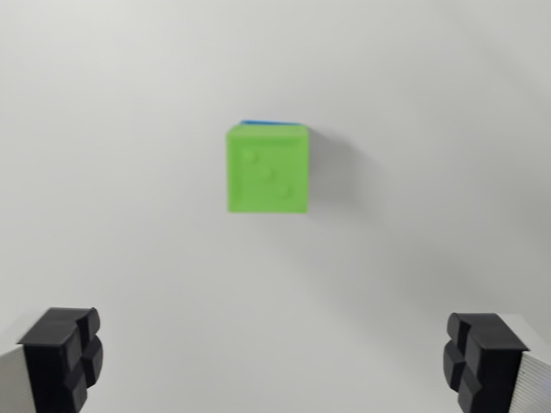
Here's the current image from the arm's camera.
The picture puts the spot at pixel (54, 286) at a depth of 41.8 centimetres.
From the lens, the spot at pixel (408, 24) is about 35.8 centimetres away.
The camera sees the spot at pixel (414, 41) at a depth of 36.2 centimetres.
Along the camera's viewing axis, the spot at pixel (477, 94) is 37.3 centimetres out.
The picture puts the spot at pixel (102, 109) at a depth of 37.4 centimetres.
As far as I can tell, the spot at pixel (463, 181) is 39.4 centimetres from the camera.
